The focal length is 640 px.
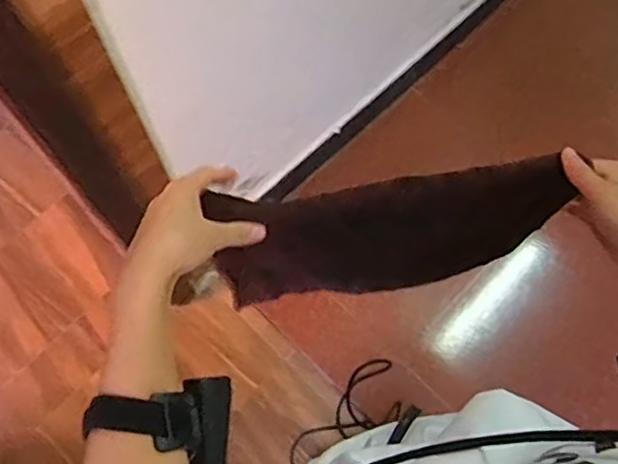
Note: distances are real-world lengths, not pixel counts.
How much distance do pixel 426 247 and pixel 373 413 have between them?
0.837m

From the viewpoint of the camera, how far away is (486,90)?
1.621m

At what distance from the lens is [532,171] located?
548 mm

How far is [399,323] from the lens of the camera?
1.431 metres

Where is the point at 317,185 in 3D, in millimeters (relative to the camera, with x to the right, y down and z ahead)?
(21, -111, 1550)

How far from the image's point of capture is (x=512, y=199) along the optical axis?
565 mm

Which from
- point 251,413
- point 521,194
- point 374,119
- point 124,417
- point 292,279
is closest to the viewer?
point 124,417

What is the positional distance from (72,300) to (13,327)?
14.0 cm

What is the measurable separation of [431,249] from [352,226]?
86 mm

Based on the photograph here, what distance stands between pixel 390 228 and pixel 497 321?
93.3 centimetres

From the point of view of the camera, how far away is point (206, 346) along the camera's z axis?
1.419 m

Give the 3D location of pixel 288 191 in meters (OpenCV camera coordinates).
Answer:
(-0.048, -0.098, 1.538)

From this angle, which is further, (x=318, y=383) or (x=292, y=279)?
(x=318, y=383)

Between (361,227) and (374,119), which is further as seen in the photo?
(374,119)

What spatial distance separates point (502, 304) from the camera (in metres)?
1.413

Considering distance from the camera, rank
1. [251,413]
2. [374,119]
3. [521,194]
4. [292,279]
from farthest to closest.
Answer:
1. [374,119]
2. [251,413]
3. [292,279]
4. [521,194]

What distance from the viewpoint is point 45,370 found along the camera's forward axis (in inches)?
55.49

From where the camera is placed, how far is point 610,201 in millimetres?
527

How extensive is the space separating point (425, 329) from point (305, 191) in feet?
1.420

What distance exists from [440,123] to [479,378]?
63.0 cm

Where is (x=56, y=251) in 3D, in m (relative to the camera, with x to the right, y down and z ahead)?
(-0.586, 0.045, 1.491)

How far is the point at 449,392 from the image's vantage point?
1409 mm

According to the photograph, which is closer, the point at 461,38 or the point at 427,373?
the point at 427,373
